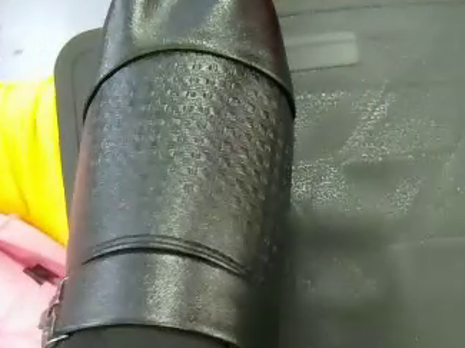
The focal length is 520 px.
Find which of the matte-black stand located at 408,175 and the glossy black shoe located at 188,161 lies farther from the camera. the matte-black stand
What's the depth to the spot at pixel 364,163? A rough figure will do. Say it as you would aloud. two hundred nine millimetres
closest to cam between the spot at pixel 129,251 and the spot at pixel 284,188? the spot at pixel 129,251
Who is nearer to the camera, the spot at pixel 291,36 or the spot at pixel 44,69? the spot at pixel 291,36
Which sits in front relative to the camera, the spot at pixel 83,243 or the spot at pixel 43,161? the spot at pixel 83,243
